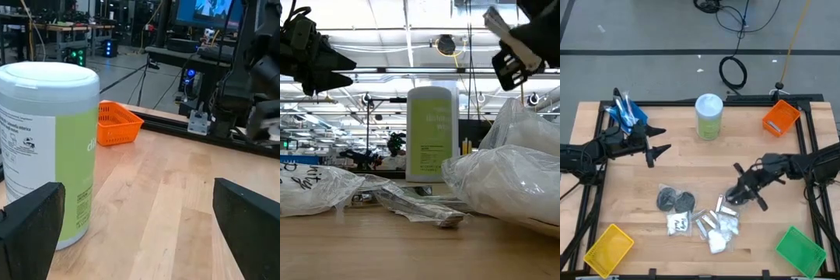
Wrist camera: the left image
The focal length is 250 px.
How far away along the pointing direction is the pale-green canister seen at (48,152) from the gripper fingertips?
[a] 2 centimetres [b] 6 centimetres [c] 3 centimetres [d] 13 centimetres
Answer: d
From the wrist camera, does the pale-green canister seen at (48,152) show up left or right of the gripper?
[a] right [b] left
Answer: b
